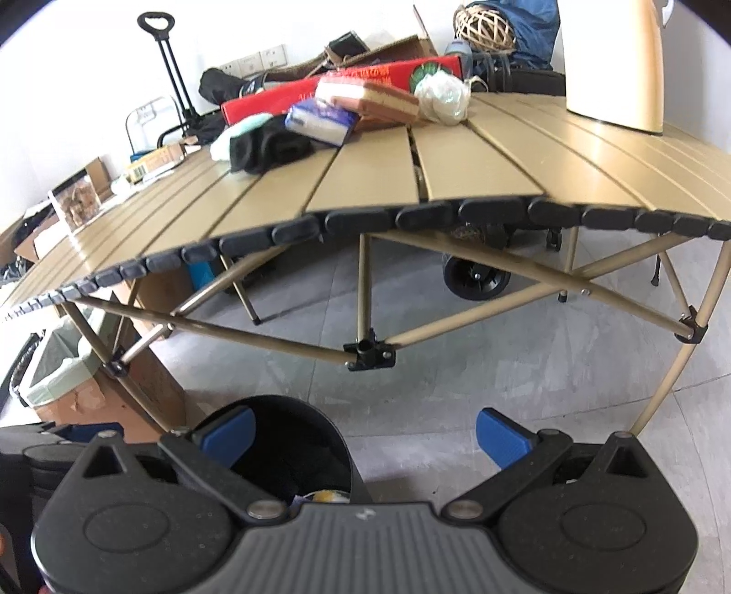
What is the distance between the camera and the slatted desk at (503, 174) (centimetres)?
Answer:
Roughly 16.0 centimetres.
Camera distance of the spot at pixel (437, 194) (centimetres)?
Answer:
It's 14.8 centimetres away.
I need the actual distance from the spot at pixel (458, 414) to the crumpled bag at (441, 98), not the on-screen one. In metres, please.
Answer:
Close to 0.528 metres.
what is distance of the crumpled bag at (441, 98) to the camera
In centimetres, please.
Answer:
Somewhere near 28.4 centimetres.
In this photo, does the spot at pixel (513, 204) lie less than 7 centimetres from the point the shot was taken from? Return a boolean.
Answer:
false
